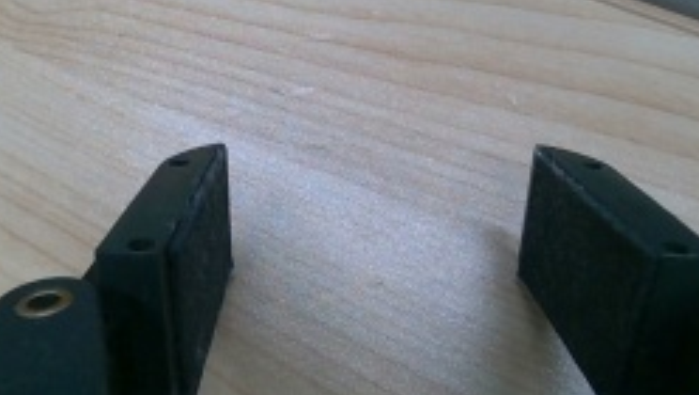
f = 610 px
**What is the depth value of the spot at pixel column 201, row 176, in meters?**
~0.082 meters

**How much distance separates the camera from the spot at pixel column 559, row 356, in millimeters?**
~102 millimeters

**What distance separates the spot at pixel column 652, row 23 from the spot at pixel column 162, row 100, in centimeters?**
~10.8 centimeters

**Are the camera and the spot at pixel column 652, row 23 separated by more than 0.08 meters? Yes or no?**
yes

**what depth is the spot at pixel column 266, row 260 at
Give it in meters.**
~0.108 meters

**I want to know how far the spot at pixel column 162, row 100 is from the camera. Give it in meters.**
~0.123 meters

